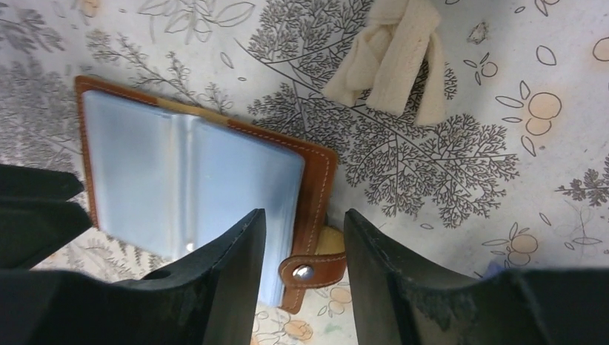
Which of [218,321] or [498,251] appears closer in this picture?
[218,321]

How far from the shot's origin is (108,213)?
20.5 cm

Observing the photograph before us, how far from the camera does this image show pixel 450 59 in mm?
124

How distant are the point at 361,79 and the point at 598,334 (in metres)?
0.107

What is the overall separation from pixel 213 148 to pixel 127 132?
0.178 ft

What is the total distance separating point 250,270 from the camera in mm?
105

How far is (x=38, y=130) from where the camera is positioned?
21.4cm

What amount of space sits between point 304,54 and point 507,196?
10.6 cm

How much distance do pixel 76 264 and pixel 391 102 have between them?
10.89 inches

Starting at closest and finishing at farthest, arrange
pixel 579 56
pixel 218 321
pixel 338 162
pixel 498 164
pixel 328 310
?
pixel 218 321 < pixel 579 56 < pixel 498 164 < pixel 338 162 < pixel 328 310

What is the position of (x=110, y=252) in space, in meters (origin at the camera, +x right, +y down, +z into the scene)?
(-0.144, 0.060, 0.237)

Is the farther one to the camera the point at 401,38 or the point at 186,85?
the point at 186,85

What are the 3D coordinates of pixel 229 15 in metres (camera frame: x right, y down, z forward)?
(-0.034, -0.071, 0.146)

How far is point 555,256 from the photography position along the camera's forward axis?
136 mm

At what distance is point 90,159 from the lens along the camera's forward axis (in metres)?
0.196

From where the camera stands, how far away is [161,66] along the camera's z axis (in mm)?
166

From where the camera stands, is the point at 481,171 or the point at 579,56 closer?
the point at 579,56

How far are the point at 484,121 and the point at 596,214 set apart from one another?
58mm

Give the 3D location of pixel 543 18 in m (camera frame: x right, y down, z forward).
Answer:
(0.083, -0.054, 0.111)

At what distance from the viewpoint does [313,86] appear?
145 mm

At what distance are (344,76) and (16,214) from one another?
0.135 m

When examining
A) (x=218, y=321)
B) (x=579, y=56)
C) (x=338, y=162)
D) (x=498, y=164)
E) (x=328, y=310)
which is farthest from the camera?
(x=328, y=310)

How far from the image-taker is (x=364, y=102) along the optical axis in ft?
0.459
